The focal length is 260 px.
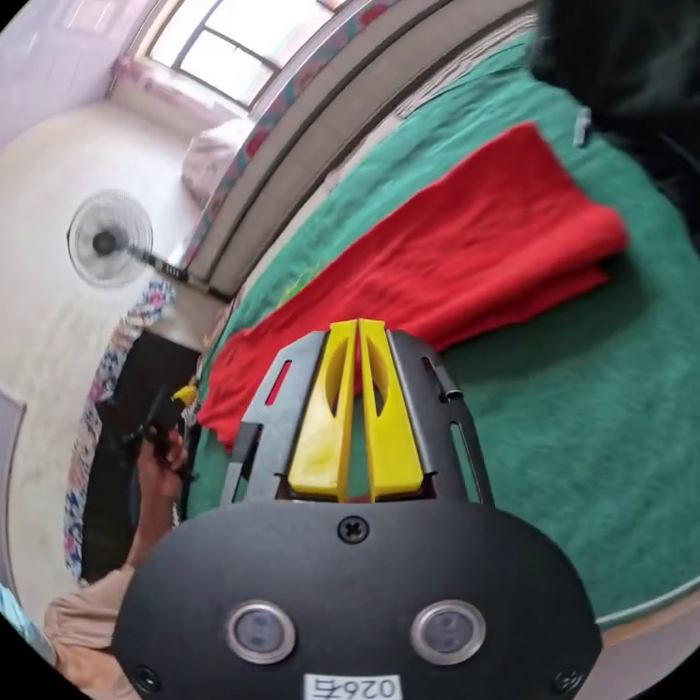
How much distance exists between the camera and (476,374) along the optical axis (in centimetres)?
26.2

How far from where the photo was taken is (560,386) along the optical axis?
190 mm

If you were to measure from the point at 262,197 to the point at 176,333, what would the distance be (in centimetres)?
136.0

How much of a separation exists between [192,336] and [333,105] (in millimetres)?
2149

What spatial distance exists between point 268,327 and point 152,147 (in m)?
4.573

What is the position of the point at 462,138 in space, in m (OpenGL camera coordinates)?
(0.231, 0.432, -0.403)

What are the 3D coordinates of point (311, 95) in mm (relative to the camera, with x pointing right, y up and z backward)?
(-272, 1624, -1197)

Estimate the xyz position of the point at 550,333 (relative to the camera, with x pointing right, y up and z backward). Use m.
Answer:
(0.194, 0.013, -0.211)

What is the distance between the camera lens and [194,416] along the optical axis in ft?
4.128

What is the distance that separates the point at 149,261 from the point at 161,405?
1190 millimetres

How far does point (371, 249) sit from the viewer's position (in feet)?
1.457

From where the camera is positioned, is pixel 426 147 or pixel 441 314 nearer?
pixel 441 314

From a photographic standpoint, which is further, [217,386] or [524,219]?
[217,386]

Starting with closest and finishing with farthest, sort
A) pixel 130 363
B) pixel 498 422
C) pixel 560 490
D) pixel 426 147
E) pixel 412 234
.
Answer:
pixel 560 490, pixel 498 422, pixel 412 234, pixel 426 147, pixel 130 363

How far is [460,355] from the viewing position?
0.284 meters

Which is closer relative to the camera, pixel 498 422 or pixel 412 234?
pixel 498 422

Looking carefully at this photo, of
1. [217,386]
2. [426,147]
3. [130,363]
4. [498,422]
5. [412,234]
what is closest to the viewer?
[498,422]

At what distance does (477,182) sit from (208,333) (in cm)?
247.3

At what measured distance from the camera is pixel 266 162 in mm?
1560

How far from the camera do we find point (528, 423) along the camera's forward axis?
0.668ft

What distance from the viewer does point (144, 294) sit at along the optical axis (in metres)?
1.908

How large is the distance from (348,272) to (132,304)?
7.794ft

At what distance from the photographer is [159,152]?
2.735 meters
